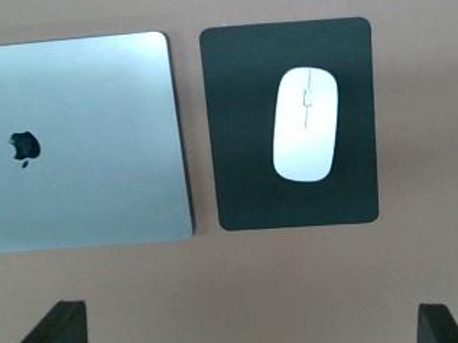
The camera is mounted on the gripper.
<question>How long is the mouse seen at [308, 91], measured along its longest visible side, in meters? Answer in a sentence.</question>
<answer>The real-world length of the mouse seen at [308, 91] comes to approximately 0.114m.</answer>
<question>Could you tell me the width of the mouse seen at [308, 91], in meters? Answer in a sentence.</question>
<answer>The width of the mouse seen at [308, 91] is 0.060m.</answer>
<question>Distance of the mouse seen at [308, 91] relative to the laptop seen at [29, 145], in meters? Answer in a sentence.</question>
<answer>From the laptop seen at [29, 145] to the mouse seen at [308, 91] it is 0.280m.</answer>
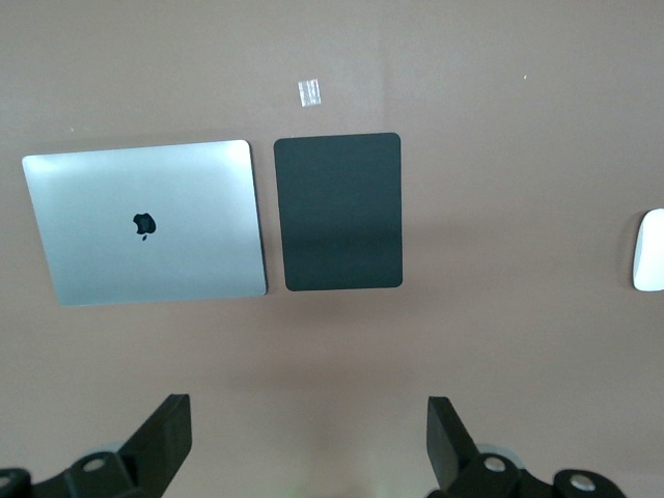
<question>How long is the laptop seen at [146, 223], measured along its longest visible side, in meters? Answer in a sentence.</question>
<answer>The real-world length of the laptop seen at [146, 223] comes to approximately 0.306m.</answer>
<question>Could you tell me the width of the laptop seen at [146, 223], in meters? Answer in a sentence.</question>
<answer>The width of the laptop seen at [146, 223] is 0.210m.</answer>
